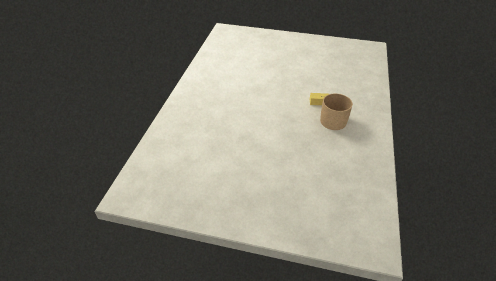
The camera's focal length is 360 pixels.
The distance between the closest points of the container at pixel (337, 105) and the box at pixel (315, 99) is 3 cm.
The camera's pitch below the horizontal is 44 degrees.
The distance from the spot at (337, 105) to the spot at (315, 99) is 6 cm.
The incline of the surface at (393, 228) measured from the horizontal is 0 degrees.
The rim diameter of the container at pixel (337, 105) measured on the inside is 7 cm.
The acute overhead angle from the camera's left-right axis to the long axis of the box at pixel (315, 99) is 3 degrees.
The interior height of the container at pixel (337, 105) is 6 cm.
